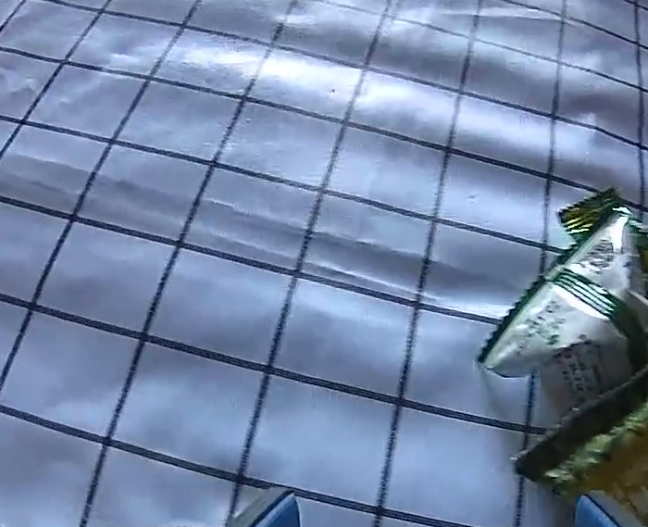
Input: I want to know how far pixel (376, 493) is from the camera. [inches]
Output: 7.6 in
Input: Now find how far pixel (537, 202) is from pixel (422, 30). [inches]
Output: 4.1 in
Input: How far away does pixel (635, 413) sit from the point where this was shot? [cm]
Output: 17.8 cm
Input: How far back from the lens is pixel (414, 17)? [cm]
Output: 30.7 cm
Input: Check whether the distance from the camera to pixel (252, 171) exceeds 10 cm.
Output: Yes
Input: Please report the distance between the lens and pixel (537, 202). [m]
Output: 0.255 m
